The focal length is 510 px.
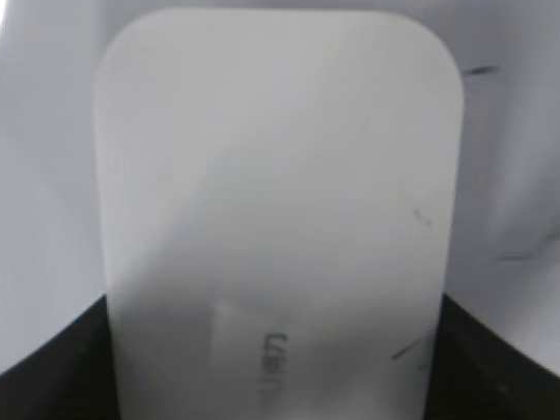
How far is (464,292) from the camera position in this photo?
0.432 feet

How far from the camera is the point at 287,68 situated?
0.083 meters

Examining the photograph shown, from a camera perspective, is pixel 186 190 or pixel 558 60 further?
pixel 558 60

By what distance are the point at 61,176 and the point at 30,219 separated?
0.052 ft

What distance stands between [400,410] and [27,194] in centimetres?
10.4

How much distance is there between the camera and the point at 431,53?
3.27 inches

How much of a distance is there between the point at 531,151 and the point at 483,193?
14 mm

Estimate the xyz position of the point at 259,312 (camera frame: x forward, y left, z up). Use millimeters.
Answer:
(90, 4, -18)

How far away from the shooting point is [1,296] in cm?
14.5

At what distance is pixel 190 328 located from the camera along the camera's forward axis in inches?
3.61

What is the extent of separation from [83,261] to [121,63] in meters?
0.073

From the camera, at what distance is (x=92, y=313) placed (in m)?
0.099

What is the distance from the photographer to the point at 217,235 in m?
0.088

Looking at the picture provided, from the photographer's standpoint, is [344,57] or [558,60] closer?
[344,57]

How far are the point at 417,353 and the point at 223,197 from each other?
0.148 ft

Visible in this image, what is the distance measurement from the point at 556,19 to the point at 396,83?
1.91 inches

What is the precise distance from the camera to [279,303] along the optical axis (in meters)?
0.090

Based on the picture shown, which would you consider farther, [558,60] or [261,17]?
[558,60]

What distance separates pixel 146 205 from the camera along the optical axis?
8.7 cm

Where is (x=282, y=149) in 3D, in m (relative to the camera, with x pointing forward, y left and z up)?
(0.085, 0.000, 0.010)

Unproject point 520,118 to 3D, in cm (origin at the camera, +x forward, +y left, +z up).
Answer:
(11.4, -5.3, 2.0)
